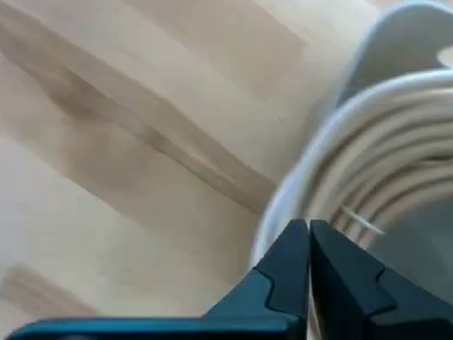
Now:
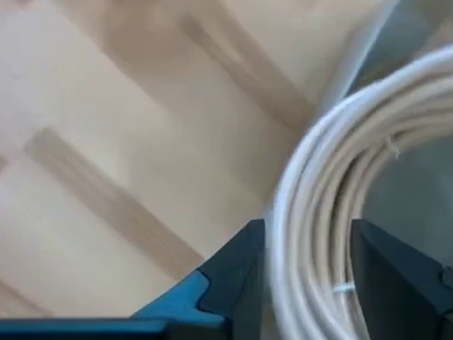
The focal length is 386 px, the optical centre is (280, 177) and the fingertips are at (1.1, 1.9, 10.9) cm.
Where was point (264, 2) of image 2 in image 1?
[219, 101]
